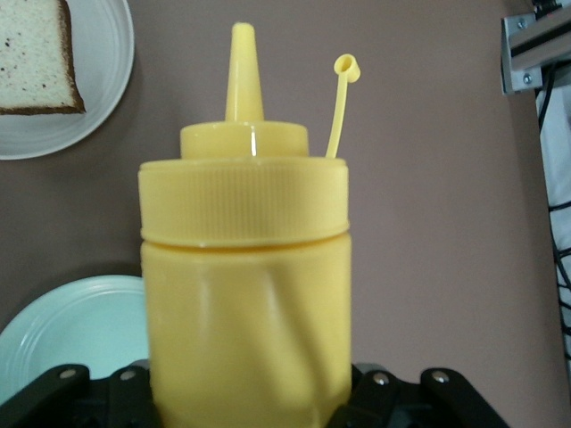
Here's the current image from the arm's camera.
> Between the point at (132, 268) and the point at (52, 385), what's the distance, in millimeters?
236 mm
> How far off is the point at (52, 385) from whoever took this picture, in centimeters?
9.4 cm
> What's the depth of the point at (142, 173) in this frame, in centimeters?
7.4 cm
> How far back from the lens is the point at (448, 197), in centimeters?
38.3 cm
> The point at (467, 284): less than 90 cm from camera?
yes
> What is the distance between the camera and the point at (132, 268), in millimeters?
317 mm
